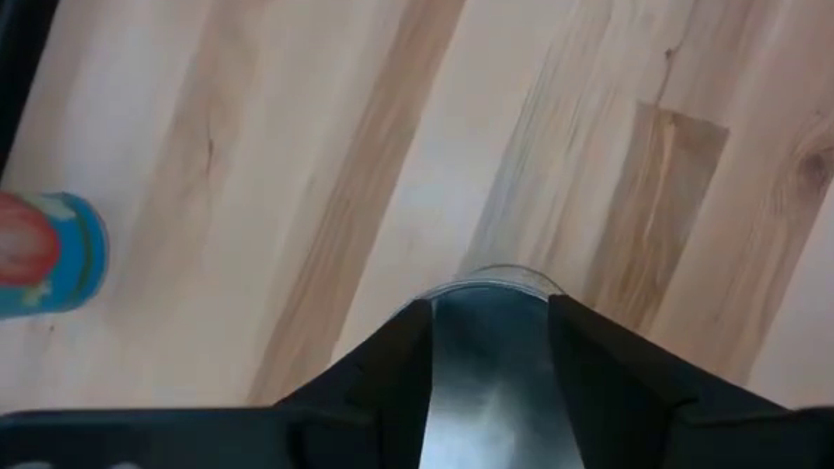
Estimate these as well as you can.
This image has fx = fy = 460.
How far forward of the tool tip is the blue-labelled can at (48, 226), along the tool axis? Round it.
Estimated 0.11 m.

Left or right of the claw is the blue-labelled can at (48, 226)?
My answer: left.

